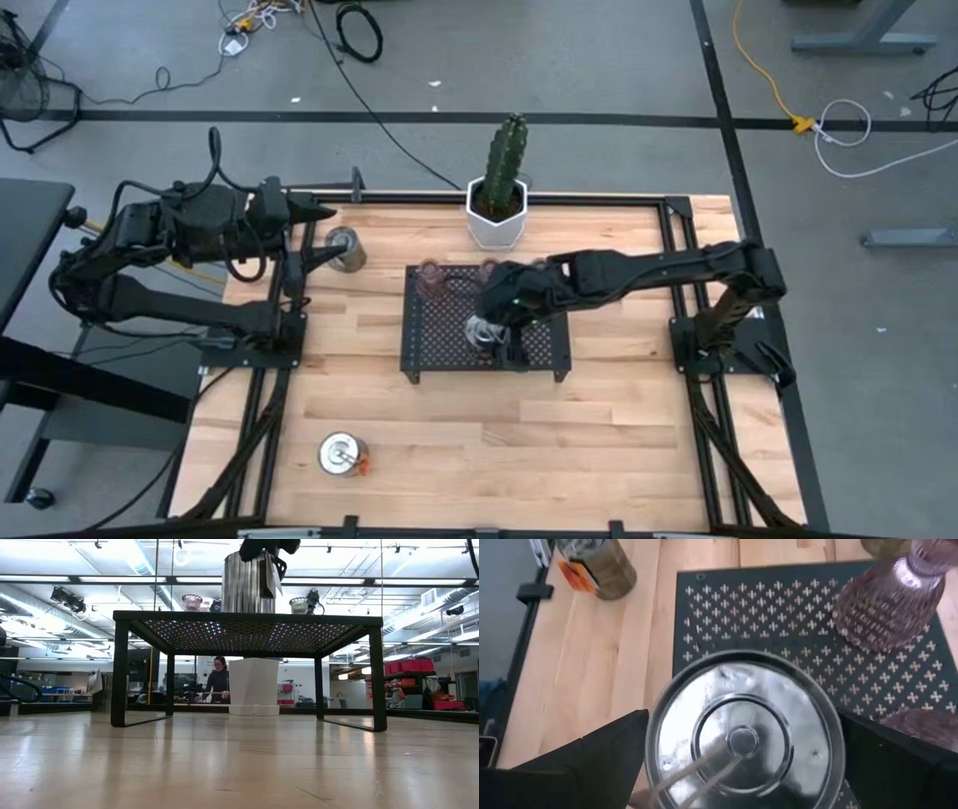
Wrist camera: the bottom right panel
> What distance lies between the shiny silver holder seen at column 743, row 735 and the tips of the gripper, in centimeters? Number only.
1.2
